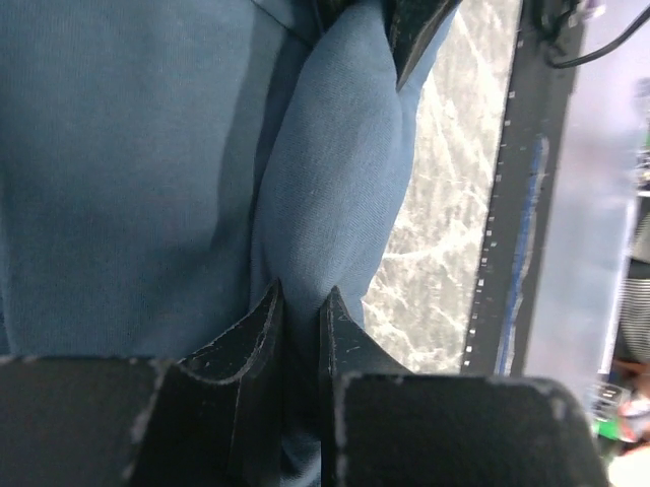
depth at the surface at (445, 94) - 23.6 cm
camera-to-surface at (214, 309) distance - 14.1 cm
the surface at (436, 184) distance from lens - 24.3 cm
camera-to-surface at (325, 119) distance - 12.4 cm
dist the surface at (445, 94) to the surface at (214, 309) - 18.4 cm
